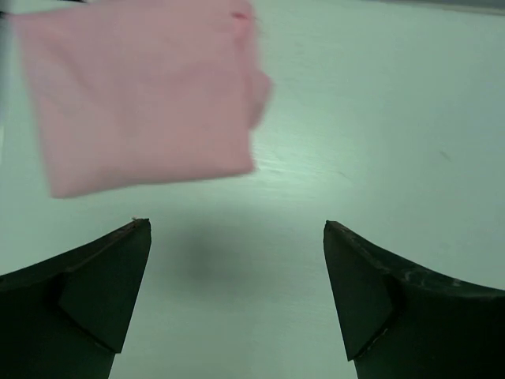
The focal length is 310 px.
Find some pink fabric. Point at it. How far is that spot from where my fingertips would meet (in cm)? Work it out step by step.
Where the fingertips would meet: pixel (235, 227), depth: about 14.9 cm
Pink fabric: pixel (150, 88), depth: about 34.2 cm
Forward = object depth - fingertip depth = 34.2 - 14.9 = 19.3 cm
Right of the fingertips: about -10.1 cm
Down from the fingertips: about -13.1 cm
Total distance = sqrt(forward^2 + right^2 + down^2) = sqrt(19.3^2 + (-10.1)^2 + (-13.1)^2) = 25.4 cm
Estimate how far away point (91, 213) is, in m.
0.341
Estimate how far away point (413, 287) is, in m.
0.070
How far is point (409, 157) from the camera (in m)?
0.357
